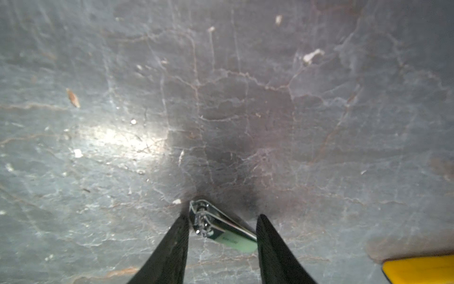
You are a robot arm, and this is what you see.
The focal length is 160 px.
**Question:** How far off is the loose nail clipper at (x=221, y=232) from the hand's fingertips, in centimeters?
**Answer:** Around 0.3cm to the loose nail clipper at (x=221, y=232).

